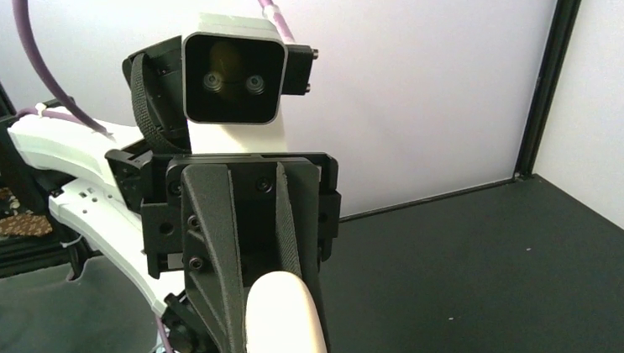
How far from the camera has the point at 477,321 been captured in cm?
53.4

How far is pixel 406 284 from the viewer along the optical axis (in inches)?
23.80

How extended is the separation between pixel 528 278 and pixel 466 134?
13.29 inches

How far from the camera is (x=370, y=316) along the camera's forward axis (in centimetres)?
55.6

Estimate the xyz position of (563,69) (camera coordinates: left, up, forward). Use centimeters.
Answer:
(-52.5, 22.4, 75.7)

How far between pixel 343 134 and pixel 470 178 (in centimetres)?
36.1

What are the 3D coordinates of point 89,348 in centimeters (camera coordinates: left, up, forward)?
(33.9, -26.2, 54.3)

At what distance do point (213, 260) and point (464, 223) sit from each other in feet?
2.234

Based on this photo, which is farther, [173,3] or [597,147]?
[597,147]

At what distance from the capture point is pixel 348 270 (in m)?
0.642

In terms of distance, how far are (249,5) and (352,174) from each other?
1.240 ft

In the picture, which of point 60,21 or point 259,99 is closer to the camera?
point 259,99

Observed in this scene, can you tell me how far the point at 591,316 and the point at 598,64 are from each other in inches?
18.17

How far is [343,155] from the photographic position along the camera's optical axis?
747 millimetres

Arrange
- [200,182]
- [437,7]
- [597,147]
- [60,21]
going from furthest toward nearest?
[597,147] → [437,7] → [60,21] → [200,182]

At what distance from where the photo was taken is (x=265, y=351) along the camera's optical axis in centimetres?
10.6

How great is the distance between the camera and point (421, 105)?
2.430ft

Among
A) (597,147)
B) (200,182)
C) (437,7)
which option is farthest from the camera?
(597,147)

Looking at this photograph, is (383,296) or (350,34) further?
(350,34)

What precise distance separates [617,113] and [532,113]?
0.176 meters

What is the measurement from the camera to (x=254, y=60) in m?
0.151

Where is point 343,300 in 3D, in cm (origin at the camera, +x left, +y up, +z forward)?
(-5.2, -20.2, 58.7)

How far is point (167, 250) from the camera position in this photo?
0.179 m
